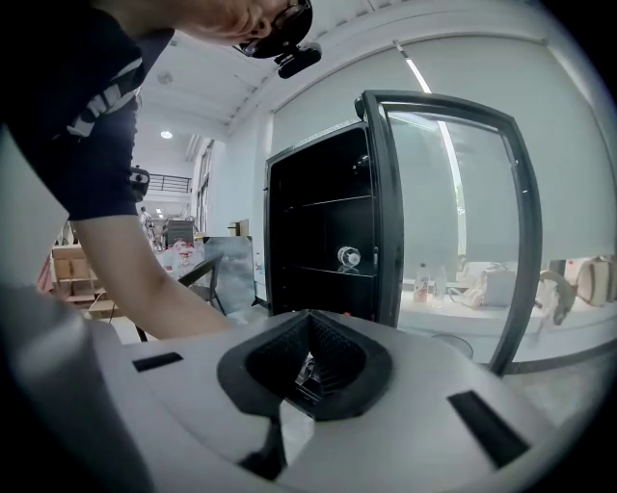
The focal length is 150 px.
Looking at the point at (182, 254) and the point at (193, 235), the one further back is the point at (193, 235).
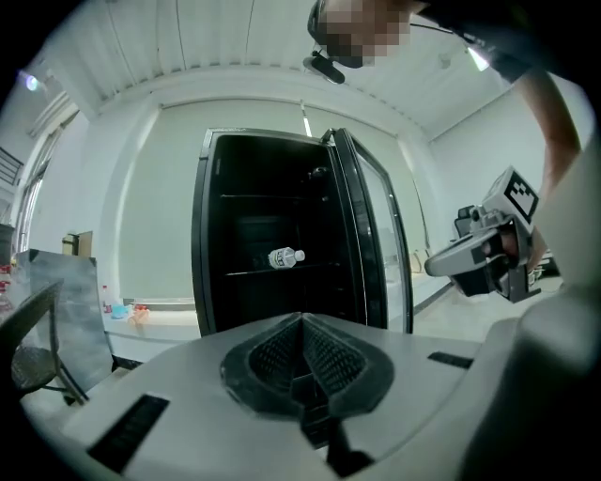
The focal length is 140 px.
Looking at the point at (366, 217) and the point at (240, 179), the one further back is the point at (240, 179).
